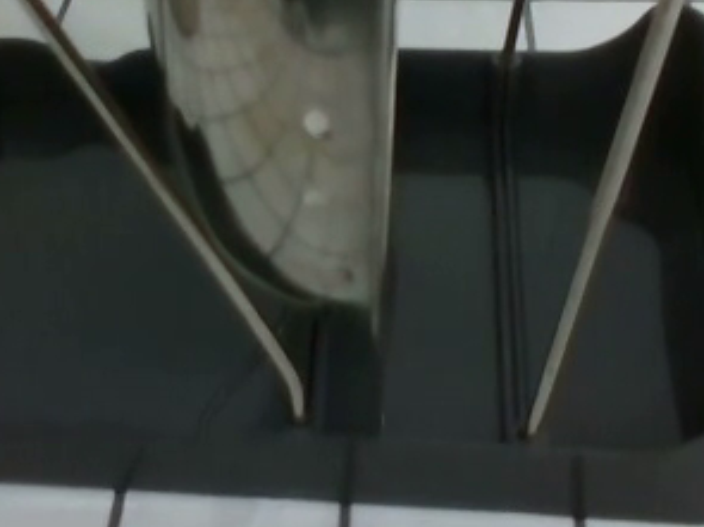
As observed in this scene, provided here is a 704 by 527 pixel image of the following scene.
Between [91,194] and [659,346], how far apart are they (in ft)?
0.51

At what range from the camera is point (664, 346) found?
351 mm

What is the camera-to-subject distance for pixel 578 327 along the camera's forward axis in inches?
14.03

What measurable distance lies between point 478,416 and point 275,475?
2.08 inches

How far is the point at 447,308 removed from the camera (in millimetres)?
360

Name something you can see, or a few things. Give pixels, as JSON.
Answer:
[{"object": "dark grey plastic wire-framed rack", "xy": [297, 313]}]

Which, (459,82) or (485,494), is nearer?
(485,494)

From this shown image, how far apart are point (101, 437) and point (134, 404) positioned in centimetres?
3.3

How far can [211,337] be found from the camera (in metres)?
0.35

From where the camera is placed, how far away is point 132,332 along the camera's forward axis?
35.3cm

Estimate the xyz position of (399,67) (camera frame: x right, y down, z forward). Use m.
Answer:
(0.013, -0.055, 0.404)

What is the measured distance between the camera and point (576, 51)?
400 millimetres

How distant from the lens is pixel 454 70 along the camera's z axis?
403 millimetres

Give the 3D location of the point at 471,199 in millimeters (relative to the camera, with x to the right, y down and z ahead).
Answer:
(32, -17, 390)

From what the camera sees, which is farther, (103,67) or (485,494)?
(103,67)

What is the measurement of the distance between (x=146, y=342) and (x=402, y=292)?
65 mm

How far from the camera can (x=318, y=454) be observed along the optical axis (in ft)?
1.00

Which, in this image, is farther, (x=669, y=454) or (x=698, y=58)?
(x=698, y=58)
